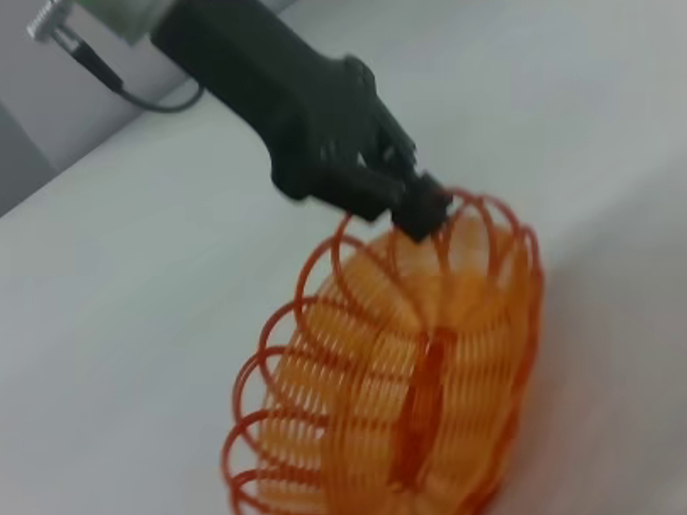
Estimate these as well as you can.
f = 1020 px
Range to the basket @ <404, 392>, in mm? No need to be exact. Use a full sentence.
In camera coordinates, the basket @ <404, 392> has a depth of 504 mm.
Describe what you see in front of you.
A black gripper reaches in from the upper left and is at the looped rim of an orange woven basket. The basket has a darker reddish-orange object or strip inside it. It is on a plain, pale surface, and the picture is a bit blurry.
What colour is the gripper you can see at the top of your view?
The gripper is black.
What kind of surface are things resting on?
A plain, whitish surface
